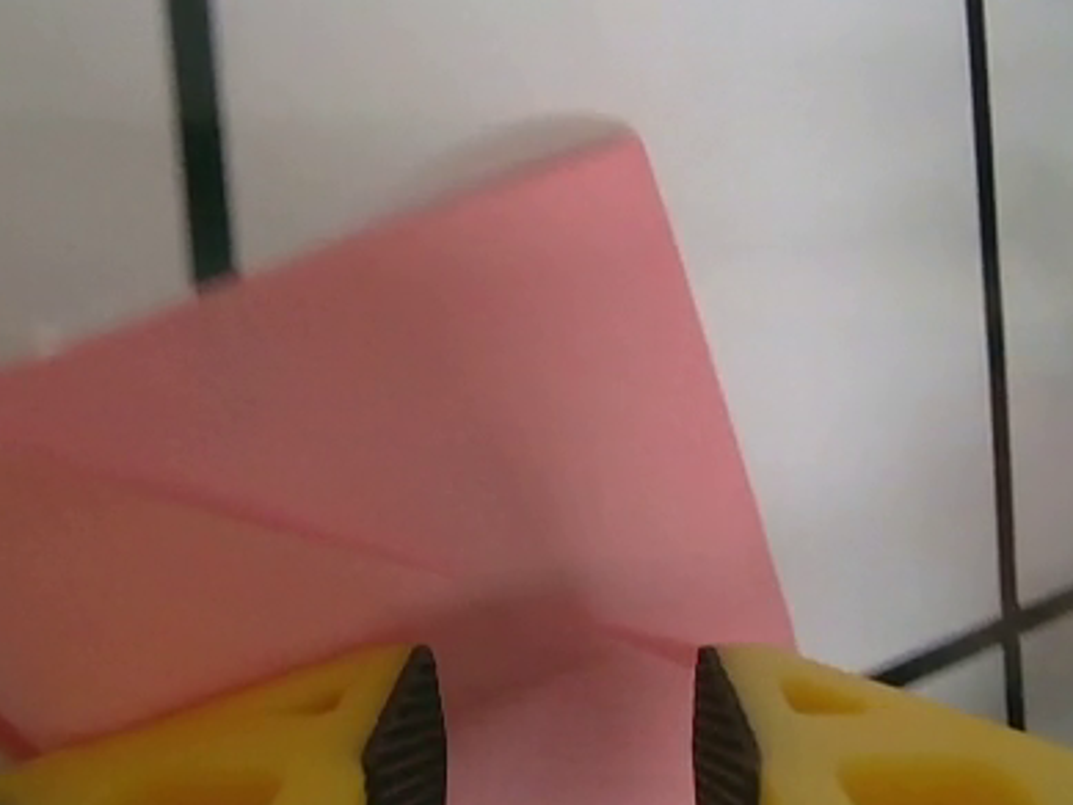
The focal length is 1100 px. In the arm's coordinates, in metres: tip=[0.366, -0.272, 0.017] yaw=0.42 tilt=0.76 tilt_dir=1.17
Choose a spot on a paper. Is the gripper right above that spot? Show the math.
Paper: at (359, 431)
Where the gripper would land: (508, 666)
Offset right in the picture ≈ -0.015 m
Offset up in the picture ≈ 0.022 m
Picture right, in the arm's axes = (cos(yaw), sin(yaw)) = (cos(0.42), sin(0.42)) = (0.913, 0.408)
Picture up, in the arm's axes = (-sin(yaw), cos(yaw)) = (-0.408, 0.913)
Move = offset right * picture right + offset up * picture up = -0.015 * (0.913, 0.408) + 0.022 * (-0.408, 0.913) = (-0.023, 0.014) m
Goal = tip + move = (0.366, -0.272) + (-0.023, 0.014) = (0.343, -0.258) m
Distance to move = sqrt((-0.023)^2 + 0.014^2) = 0.027 m
Lined up (within 0.02 m)? 0.027 >= 0.02, so no
